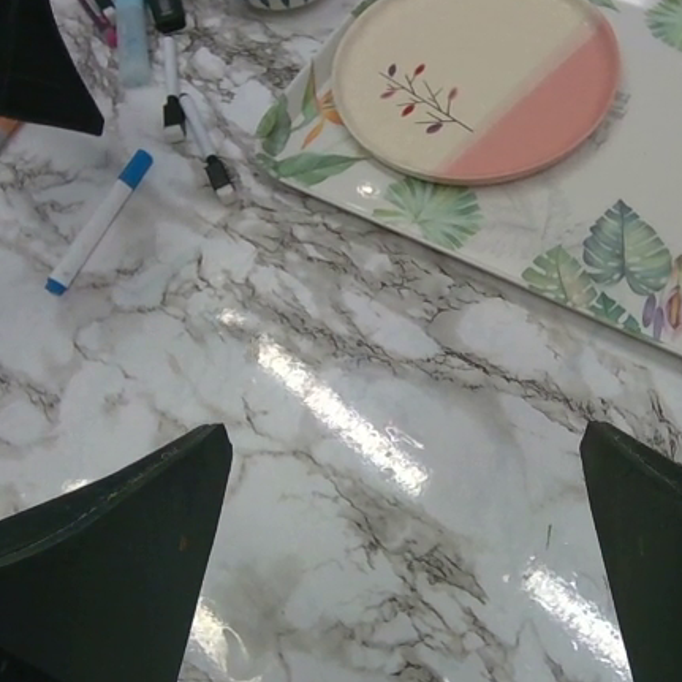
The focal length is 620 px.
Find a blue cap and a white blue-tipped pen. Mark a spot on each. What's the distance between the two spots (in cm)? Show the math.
Blue cap: pixel (133, 171), depth: about 44.6 cm
White blue-tipped pen: pixel (87, 238), depth: about 42.2 cm
Gap in the image plane: about 5.6 cm
Depth gap = 44.6 - 42.2 = 2.4 cm
Distance = sqrt(gap in the image plane^2 + depth gap^2) = sqrt(5.6^2 + 2.4^2) = 6.1 cm
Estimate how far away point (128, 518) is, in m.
0.100
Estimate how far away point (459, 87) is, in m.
0.451
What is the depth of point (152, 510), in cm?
10.9
